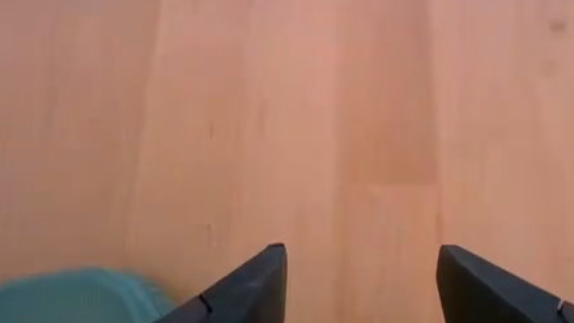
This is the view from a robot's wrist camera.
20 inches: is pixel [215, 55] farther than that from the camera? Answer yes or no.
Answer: No.
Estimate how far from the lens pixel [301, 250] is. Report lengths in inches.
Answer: 7.6 inches or so.
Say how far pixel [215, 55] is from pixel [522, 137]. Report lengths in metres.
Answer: They're about 0.164 metres apart.
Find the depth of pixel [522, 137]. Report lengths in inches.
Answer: Around 8.0 inches.
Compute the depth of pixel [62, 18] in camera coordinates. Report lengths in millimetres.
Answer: Estimated at 247 millimetres.
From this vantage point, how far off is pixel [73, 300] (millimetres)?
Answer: Approximately 188 millimetres.
